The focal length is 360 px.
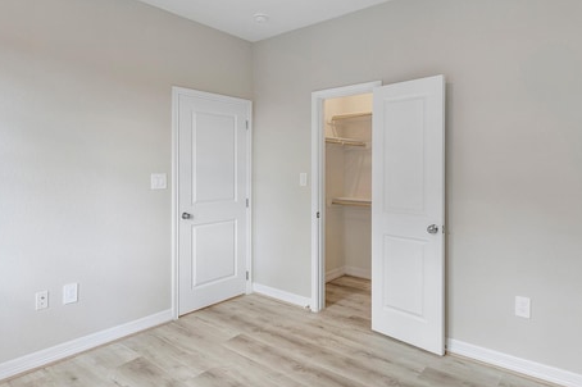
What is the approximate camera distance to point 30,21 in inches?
96.2

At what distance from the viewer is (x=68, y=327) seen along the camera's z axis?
2.77 meters

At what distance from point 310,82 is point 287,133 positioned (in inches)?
22.2

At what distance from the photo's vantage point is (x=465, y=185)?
8.49 ft

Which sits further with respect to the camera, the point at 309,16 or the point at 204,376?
the point at 309,16

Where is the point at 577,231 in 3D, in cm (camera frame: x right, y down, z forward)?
(174, 23, 218)

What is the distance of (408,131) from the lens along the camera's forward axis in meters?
2.73

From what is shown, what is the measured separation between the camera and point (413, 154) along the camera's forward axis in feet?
8.90

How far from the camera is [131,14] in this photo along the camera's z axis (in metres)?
2.95

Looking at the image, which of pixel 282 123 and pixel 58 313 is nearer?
pixel 58 313

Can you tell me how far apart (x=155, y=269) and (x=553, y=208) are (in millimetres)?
3045

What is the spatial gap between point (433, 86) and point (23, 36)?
112 inches

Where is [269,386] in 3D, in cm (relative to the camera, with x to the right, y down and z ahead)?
(-13, 120, 237)

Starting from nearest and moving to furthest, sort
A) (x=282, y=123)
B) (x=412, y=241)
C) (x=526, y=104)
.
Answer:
(x=526, y=104) → (x=412, y=241) → (x=282, y=123)

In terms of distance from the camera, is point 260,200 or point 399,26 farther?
point 260,200

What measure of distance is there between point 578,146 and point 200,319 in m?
3.17

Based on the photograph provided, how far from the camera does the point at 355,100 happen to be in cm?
461

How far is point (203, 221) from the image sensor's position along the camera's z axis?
3574mm

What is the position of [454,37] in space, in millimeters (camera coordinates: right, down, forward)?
(1206, -1149, 2578)

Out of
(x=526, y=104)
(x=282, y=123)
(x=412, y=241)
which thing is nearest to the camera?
(x=526, y=104)

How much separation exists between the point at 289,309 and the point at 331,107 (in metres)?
2.50

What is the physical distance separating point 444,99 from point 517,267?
4.07 feet

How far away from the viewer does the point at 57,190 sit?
8.63 feet
